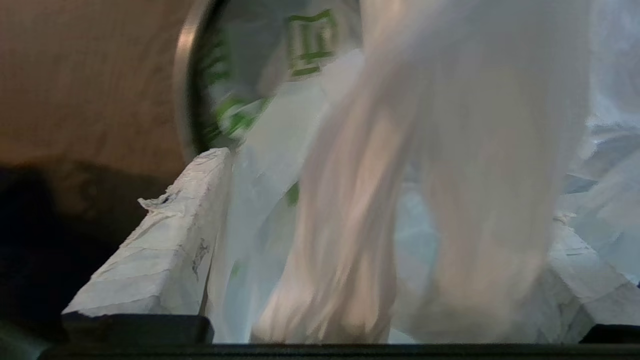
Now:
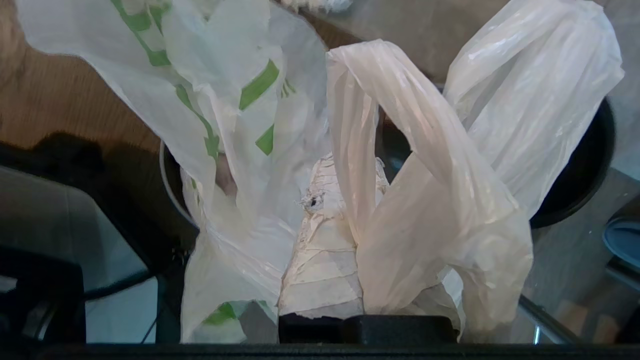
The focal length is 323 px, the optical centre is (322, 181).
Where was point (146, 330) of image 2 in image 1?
out of view
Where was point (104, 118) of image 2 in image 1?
[29, 126]
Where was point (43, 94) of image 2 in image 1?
out of view
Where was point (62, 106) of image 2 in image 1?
out of view
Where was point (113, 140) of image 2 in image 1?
[52, 155]
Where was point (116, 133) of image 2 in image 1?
[52, 145]
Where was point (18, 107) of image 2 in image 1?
out of view
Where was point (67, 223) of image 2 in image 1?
out of view
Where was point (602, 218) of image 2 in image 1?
out of view
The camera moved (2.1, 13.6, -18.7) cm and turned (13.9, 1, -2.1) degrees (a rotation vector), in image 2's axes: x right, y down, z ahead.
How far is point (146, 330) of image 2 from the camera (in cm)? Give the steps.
Same point in image 1: out of view, so can't triangulate
Depth by eye ≈ 45.6 cm
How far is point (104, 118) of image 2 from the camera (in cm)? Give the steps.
Same point in image 1: (29, 126)
Lens distortion: small
Corrected for the turn = (29, 126) rotated by (-13.9, -1, 2.1) degrees = (24, 194)
Disparity in x = 24 − 104 = -80 px
Pixels from centre = 24 − 322 = -298 px
Depth = (focal length × move right − pixels from centre × move ahead) / disparity = (323 × 2.1 − (-298) × (-18.7)) / (-80) = (678.3 − 5572.6) / (-80) = -4894.3 / (-80) = 61.2 cm
